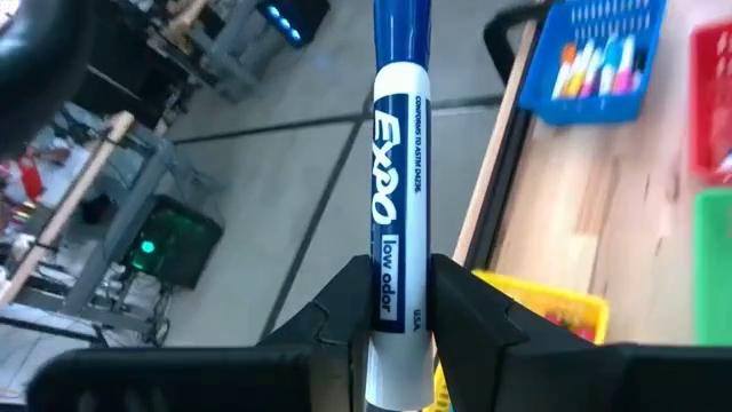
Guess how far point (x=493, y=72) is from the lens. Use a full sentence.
From the viewpoint of this photo, point (x=493, y=72) is 1749 mm away.
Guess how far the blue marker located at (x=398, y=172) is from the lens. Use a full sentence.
From the viewpoint of this photo, the blue marker located at (x=398, y=172) is 95 mm away.
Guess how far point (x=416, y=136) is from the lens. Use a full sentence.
From the viewpoint of this photo, point (x=416, y=136) is 97 mm away.
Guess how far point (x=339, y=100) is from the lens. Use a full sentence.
From the viewpoint of this photo, point (x=339, y=100) is 2518 mm away.
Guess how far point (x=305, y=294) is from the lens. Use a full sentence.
From the viewpoint of this photo, point (x=305, y=294) is 1811 mm away.
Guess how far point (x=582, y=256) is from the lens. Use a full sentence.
From the viewpoint of this photo, point (x=582, y=256) is 346 mm away.
